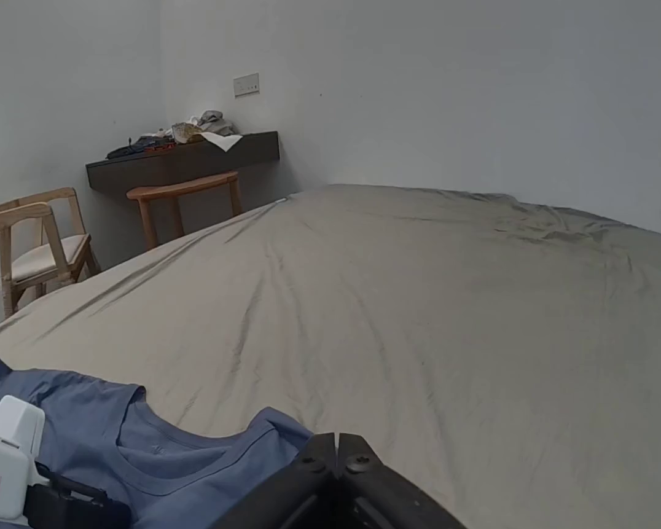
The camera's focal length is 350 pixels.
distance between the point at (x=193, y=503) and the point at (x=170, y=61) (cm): 232
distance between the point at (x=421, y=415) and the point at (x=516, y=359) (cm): 16
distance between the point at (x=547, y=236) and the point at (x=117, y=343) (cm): 95
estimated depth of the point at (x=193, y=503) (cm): 22
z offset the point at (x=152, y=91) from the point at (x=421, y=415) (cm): 154
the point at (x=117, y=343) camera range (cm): 46
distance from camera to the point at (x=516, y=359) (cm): 38
